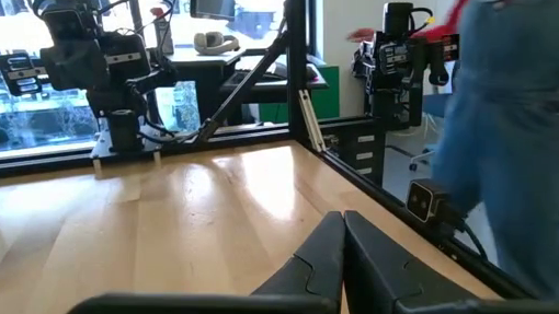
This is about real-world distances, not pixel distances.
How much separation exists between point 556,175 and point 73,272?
0.829 metres

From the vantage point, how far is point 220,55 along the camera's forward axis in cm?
132.4

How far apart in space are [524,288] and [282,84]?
37.32 inches

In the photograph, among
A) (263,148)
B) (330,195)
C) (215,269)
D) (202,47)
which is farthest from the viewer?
(202,47)

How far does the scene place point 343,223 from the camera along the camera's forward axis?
9.3 cm

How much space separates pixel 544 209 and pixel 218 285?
27.35 inches

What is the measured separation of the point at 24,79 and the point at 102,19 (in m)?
0.145

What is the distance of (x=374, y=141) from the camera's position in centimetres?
88.9

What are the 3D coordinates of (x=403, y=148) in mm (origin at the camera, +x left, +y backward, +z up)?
(-1136, -3157, 79)

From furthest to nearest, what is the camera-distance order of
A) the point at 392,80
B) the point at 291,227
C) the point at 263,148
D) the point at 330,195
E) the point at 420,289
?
1. the point at 392,80
2. the point at 263,148
3. the point at 330,195
4. the point at 291,227
5. the point at 420,289

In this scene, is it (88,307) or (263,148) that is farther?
(263,148)

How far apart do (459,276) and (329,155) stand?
0.384 m

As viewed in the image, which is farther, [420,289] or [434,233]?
[434,233]

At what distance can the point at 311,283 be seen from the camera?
0.201 ft

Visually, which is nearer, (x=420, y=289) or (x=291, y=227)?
(x=420, y=289)

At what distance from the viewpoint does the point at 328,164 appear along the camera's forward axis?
67.1 centimetres

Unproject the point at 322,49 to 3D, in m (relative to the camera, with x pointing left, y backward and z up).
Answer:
(-0.364, -2.937, 0.889)

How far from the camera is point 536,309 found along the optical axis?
1.28 inches

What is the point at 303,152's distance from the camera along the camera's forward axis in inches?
29.03

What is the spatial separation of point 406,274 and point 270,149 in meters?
0.700

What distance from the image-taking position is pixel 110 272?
390 millimetres

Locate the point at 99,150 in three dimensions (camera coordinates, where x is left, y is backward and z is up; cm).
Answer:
(34.9, -71.7, 1.2)

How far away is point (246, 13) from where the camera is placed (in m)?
3.159
